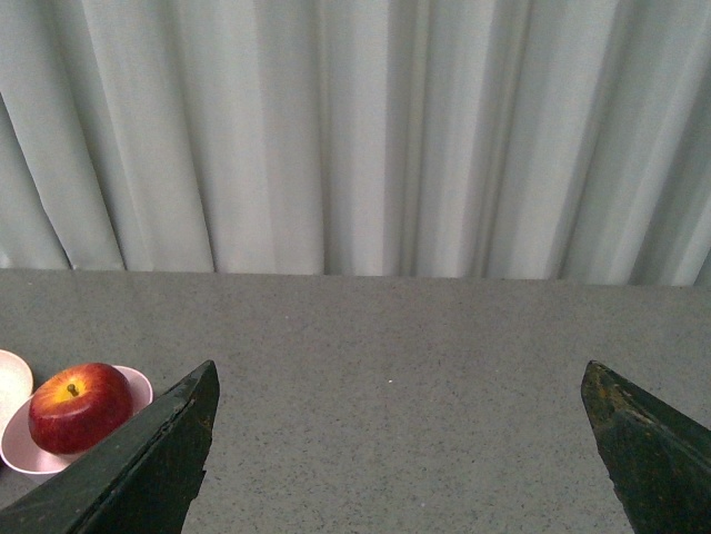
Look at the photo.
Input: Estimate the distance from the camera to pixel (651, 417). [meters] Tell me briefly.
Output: Pixel (651, 417) has a depth from the camera of 0.079 m.
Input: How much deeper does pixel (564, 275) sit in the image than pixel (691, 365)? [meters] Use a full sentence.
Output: The camera's distance to pixel (564, 275) is greater than its distance to pixel (691, 365) by 0.227 m.
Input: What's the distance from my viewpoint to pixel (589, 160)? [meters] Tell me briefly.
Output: By my estimate, pixel (589, 160) is 0.635 m from the camera.
